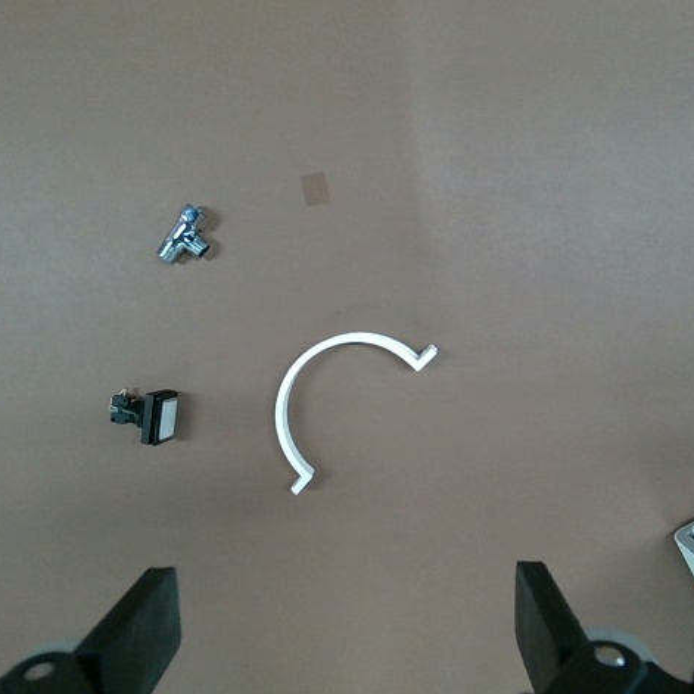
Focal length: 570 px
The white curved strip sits 54.8 centimeters from the camera.
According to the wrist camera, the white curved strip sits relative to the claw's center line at 4.9 centimeters up.
